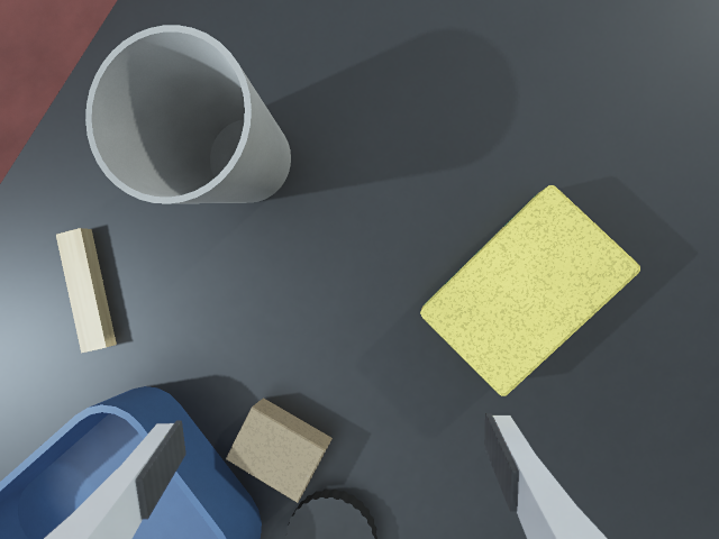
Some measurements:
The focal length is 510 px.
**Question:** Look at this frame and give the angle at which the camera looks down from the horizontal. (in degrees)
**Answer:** 81°

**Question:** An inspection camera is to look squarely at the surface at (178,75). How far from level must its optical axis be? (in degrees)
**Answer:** 7°

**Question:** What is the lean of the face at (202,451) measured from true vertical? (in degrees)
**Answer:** 0°

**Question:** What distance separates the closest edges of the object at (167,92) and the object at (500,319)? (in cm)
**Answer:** 11.3 centimetres

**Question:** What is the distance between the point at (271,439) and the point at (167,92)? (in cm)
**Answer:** 20.7 centimetres

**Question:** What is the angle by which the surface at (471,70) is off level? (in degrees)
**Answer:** 0°

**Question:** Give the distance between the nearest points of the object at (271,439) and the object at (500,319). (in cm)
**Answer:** 9.8 centimetres

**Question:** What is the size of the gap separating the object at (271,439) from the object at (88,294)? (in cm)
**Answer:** 10.7 centimetres

